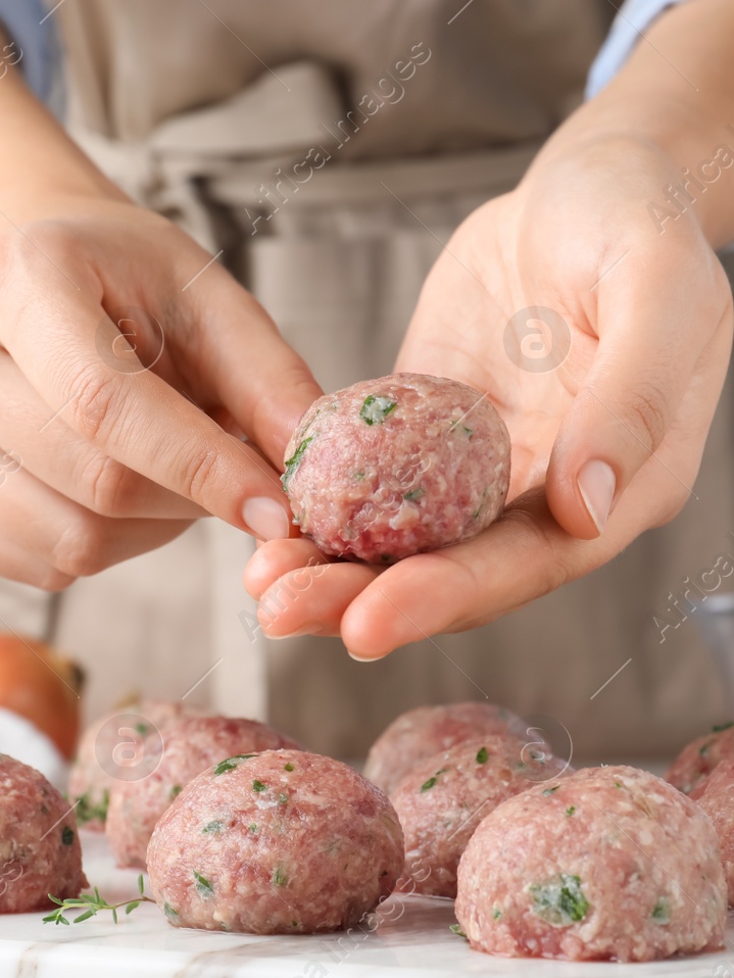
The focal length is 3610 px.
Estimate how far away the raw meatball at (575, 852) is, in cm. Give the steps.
Edges: (458, 868), (722, 868)
True size ≈ 5.1 cm
Apparent size = 722 − 458 = 264 px
Distance = focal length × true size ÷ apparent size = 3610 × 5.1 ÷ 264 = 69.7 cm
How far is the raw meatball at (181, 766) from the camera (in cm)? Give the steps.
Edges: (116, 862), (280, 733)
True size ≈ 4.6 cm
Apparent size = √((280 − 116)² + (862 − 733)²) = 209 px
Distance = focal length × true size ÷ apparent size = 3610 × 4.6 ÷ 209 = 79.5 cm
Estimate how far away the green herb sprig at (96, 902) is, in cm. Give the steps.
Edges: (42, 921), (145, 894)
True size ≈ 2.2 cm
Apparent size = √((145 − 42)² + (921 − 894)²) = 106 px
Distance = focal length × true size ÷ apparent size = 3610 × 2.2 ÷ 106 = 74.9 cm
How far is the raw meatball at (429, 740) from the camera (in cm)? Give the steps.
Edges: (364, 776), (511, 712)
True size ≈ 3.6 cm
Apparent size = √((511 − 364)² + (776 − 712)²) = 160 px
Distance = focal length × true size ÷ apparent size = 3610 × 3.6 ÷ 160 = 81.2 cm
